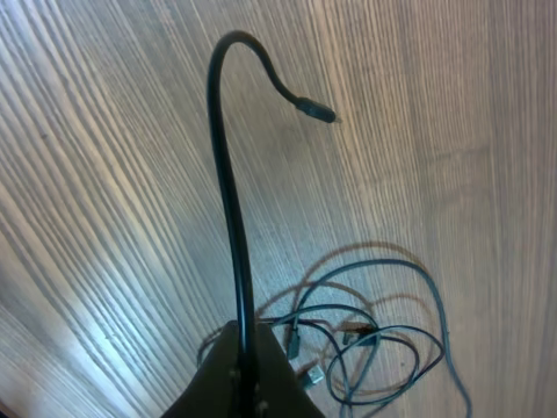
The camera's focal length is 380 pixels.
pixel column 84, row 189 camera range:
234 mm
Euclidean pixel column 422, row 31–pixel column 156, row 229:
209 mm
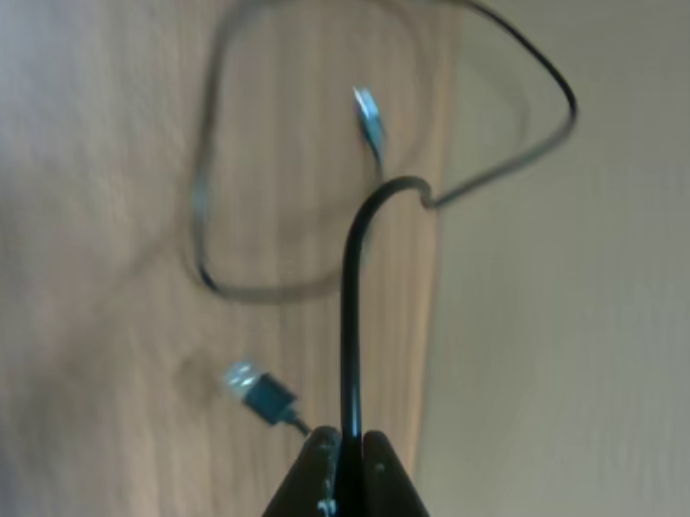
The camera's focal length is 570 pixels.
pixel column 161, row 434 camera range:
262 mm
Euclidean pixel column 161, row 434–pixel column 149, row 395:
21 mm
